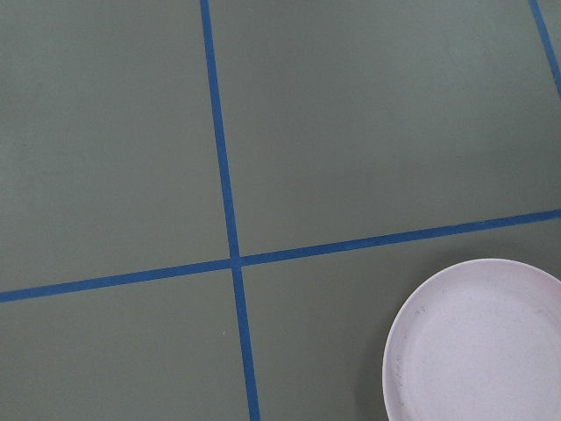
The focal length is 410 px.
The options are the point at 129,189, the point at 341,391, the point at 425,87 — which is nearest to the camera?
the point at 341,391

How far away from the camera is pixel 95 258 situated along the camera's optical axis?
16.42 inches

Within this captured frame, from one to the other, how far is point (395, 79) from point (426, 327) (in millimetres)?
275

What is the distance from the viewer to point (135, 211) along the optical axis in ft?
1.404

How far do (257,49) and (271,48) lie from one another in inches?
0.64

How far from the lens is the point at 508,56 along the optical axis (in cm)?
47.8

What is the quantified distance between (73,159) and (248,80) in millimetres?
209

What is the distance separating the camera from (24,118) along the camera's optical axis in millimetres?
444

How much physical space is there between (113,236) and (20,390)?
16.9 centimetres

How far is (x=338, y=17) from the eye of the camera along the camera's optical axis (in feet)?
1.578

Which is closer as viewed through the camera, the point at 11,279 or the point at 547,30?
the point at 11,279

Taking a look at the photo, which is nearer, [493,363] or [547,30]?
[493,363]

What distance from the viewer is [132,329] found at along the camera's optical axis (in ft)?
1.327

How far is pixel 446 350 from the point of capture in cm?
40.9

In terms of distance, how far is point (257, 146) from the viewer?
0.446 meters

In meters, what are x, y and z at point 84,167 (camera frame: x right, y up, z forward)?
(-0.210, 0.049, 0.435)

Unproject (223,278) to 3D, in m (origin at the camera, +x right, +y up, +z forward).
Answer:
(-0.058, -0.067, 0.417)

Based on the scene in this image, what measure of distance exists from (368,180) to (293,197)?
84 millimetres

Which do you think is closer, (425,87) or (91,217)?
(91,217)

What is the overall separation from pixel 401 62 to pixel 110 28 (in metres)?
0.338

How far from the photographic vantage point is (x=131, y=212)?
428 millimetres

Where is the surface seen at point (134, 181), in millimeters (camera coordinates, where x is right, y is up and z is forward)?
(-156, 33, 434)

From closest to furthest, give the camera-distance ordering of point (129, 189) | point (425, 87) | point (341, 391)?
point (341, 391) < point (129, 189) < point (425, 87)
